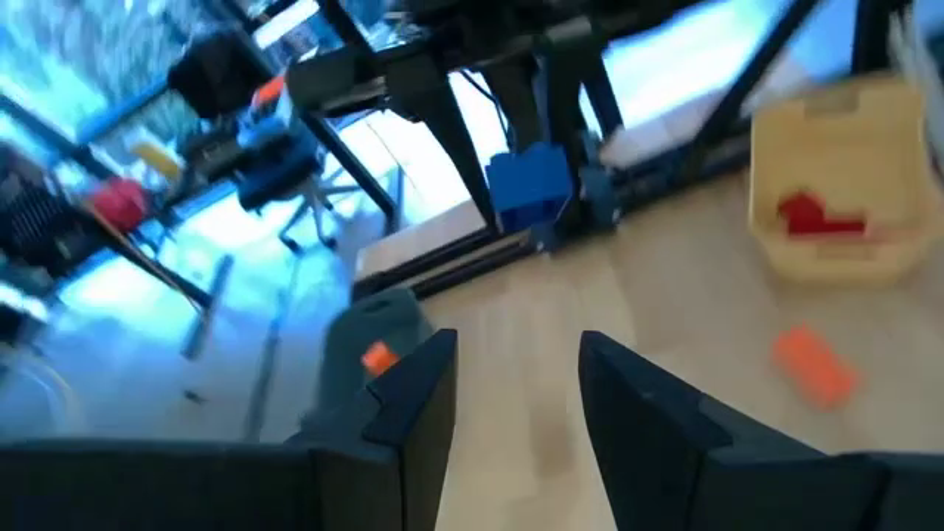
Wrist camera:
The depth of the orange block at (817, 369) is 409 millimetres.
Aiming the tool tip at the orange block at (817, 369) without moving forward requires 284 millimetres to the right and 164 millimetres down.
